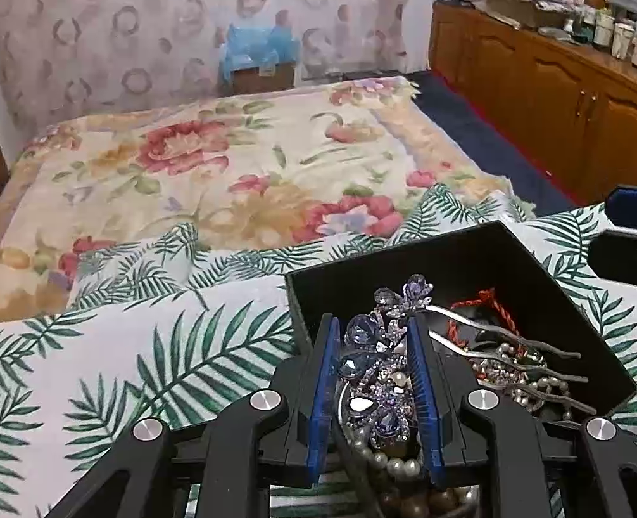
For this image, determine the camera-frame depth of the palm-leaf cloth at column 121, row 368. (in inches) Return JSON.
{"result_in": 8.2}
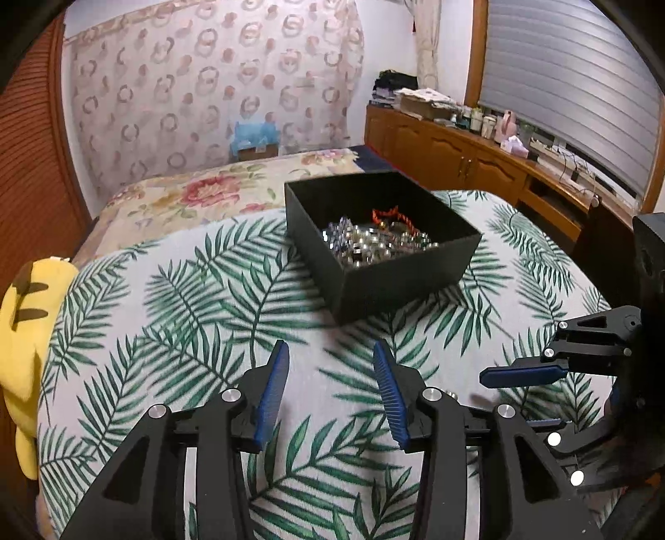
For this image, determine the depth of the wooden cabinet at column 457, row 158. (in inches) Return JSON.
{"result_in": 49.7}
